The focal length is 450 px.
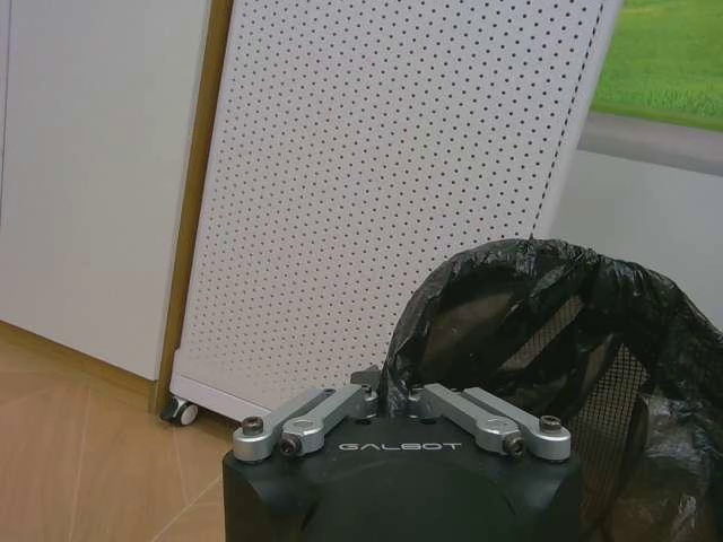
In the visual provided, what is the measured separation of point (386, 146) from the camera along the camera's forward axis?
2.113ft

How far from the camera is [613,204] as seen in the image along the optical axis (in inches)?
39.28

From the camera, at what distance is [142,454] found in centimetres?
73.6

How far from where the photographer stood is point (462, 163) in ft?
2.025

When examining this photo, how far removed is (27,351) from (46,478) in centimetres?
42.4

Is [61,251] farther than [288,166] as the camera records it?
Yes

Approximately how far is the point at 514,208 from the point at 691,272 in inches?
25.14

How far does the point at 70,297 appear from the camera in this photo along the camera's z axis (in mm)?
847

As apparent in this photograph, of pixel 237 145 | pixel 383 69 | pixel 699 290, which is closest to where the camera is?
pixel 383 69

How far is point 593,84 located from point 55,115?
0.881m

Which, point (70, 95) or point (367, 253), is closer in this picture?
point (367, 253)

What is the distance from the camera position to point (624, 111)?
3.168ft

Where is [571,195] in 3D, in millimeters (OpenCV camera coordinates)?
(472, -187, 1005)

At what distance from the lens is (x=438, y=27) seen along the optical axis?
0.601 metres

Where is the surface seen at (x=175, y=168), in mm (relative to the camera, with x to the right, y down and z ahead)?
(-312, -182, 740)

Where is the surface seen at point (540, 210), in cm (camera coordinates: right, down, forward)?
(24.1, -9.2, 60.3)

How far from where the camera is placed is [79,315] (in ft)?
2.779

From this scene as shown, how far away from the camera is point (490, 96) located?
23.41 inches

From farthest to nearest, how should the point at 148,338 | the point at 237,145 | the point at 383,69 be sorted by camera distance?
1. the point at 148,338
2. the point at 237,145
3. the point at 383,69

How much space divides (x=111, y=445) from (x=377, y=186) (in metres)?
0.612

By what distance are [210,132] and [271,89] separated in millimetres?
133

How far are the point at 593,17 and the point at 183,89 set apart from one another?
600mm
